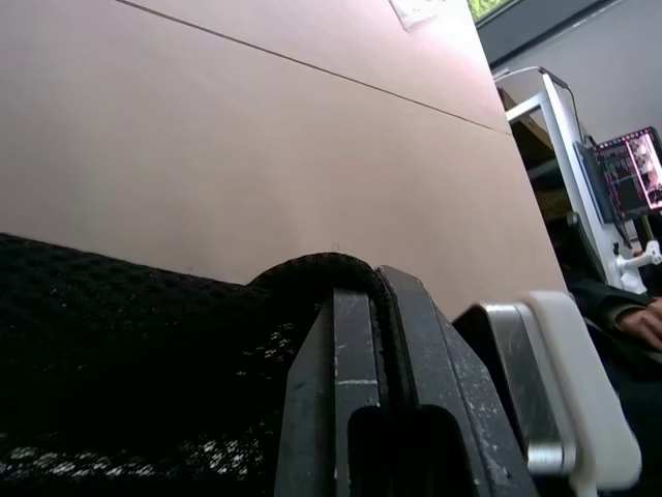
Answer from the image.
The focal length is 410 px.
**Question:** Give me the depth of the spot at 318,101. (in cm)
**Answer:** 28.0 centimetres.

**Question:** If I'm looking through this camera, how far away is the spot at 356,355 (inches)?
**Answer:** 2.6 inches.

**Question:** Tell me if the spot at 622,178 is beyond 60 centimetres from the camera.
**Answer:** Yes.

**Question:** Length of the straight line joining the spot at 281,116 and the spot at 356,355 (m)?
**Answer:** 0.209 metres.

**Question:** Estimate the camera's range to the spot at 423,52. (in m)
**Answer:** 0.456 metres.

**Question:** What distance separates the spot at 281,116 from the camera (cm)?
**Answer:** 24.7 centimetres.

